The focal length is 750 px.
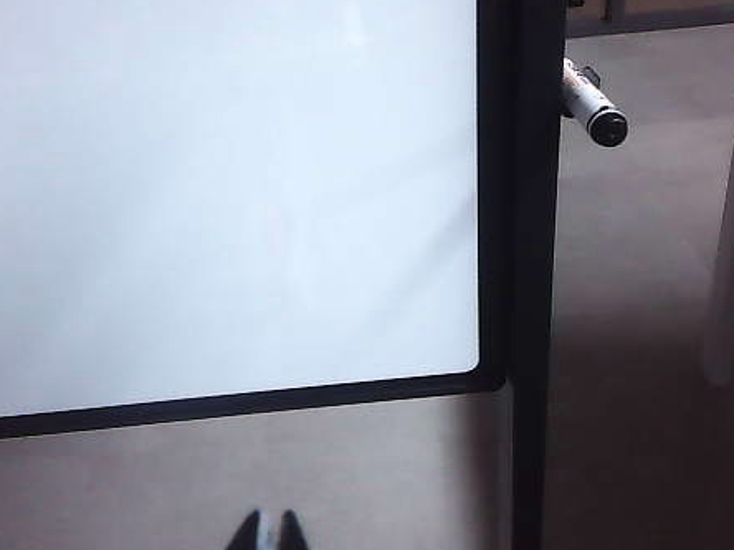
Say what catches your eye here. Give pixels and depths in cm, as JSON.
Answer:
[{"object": "marker pen", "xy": [589, 108], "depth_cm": 33.6}]

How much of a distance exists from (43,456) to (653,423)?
3.675ft

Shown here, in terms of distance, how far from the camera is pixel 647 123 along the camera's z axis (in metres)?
2.329

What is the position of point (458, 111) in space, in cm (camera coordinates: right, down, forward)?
(4.6, -8.2, 37.1)

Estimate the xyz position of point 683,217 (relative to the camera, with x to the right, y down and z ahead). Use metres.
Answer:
(0.783, -0.145, 1.889)

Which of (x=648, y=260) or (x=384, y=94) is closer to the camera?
(x=384, y=94)

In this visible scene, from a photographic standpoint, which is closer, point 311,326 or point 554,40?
point 554,40

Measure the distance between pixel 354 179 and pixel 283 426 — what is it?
1.125m

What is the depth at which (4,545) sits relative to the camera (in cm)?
127.3

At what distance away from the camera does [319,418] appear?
145.7 centimetres

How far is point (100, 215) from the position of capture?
1.264ft

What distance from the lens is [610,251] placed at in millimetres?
1796

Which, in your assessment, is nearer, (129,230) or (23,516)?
(129,230)

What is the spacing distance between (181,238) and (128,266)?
0.112ft

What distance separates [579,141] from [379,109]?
204.0cm

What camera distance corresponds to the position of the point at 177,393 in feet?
1.488

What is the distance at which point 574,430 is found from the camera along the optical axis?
1.373m

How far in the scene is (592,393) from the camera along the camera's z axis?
1.440 m
